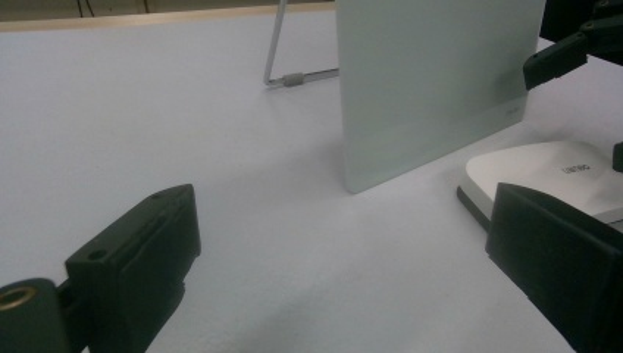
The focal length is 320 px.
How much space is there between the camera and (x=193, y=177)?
0.675 feet

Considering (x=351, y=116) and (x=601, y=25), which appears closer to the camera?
(x=351, y=116)

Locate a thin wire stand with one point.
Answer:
(284, 78)

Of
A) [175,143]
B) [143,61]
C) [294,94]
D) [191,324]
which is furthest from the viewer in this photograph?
[143,61]

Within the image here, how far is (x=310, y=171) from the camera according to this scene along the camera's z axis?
22.2 cm

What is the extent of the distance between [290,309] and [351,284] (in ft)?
0.110

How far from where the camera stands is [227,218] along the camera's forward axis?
0.183m

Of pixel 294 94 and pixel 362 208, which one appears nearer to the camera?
pixel 362 208

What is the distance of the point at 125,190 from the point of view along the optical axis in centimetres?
19.1

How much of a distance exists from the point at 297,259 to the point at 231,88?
0.197 m

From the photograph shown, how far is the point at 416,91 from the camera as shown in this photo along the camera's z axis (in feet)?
0.678

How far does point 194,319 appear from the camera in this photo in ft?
0.458

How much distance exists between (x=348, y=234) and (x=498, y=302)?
0.271 ft

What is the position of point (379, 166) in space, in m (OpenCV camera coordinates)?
(0.045, -0.007, 0.211)

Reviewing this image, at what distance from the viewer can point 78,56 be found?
0.341 m

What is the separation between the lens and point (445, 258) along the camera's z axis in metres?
0.178

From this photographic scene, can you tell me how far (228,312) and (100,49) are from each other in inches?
14.29

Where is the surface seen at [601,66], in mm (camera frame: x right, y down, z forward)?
(412, -156, 450)
